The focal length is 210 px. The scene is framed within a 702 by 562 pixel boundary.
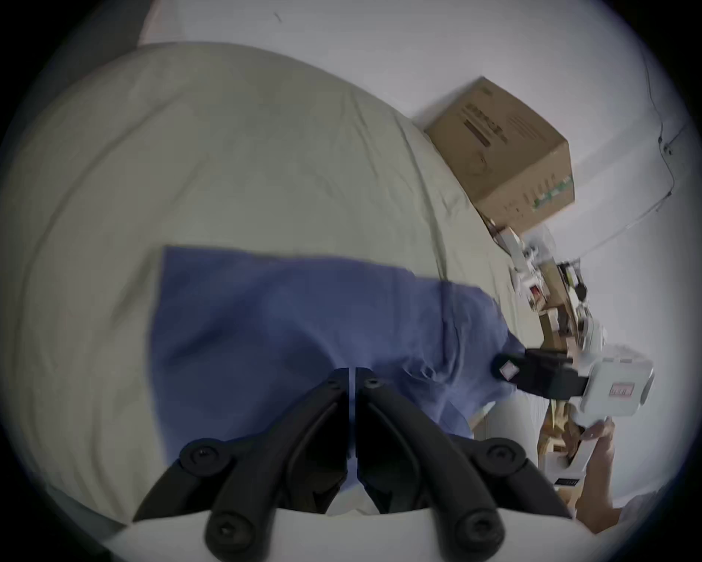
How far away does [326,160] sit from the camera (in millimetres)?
252

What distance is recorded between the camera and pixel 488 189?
0.649 meters

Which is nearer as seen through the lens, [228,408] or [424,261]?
[228,408]

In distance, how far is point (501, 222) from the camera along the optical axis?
800mm

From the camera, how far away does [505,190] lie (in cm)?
61.7

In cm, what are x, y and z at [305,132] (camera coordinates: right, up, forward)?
(-6.7, 21.9, 25.8)

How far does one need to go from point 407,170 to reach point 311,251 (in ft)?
1.132

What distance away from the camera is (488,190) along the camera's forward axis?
2.121 ft

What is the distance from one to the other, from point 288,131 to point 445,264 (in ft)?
1.010

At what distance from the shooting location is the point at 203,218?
0.133m

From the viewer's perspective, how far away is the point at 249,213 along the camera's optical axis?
158 mm

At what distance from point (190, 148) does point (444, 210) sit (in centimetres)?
46.3

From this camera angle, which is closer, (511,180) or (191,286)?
(191,286)

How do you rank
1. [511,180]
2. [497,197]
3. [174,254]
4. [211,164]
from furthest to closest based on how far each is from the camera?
[497,197]
[511,180]
[211,164]
[174,254]

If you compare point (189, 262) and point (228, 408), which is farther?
point (189, 262)

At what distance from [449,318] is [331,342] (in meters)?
0.145

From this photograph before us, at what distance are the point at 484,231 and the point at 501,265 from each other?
12.8cm

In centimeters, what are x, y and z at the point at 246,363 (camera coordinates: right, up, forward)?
(-6.3, -5.0, 11.2)

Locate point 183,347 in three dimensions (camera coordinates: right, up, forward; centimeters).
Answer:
(-9.7, -3.8, 9.3)

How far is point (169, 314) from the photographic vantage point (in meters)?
0.094

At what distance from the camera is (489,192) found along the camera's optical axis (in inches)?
25.34

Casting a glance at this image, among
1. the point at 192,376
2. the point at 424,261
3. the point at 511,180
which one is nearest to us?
the point at 192,376
